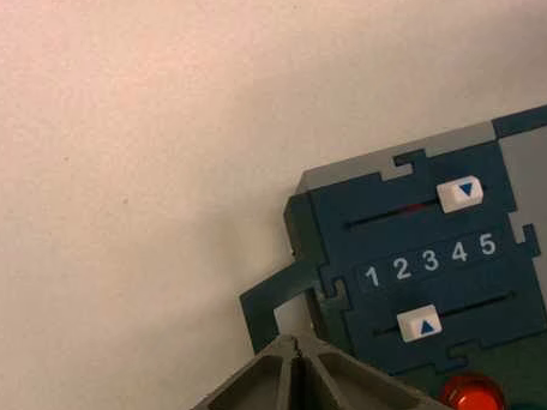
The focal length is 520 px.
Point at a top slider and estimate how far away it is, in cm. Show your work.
Pixel: (461, 192)
Endpoints: (439, 201), (481, 187)
Size in pixels = √((481 − 439)² + (201 − 187)²) = 44 px
Real size ≈ 2.0 cm
Distance = focal length × real size ÷ size in pixels = 520 × 2.0 ÷ 44 = 23.6 cm
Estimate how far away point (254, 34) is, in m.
0.348
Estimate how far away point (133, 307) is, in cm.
34.4
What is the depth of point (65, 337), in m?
0.344
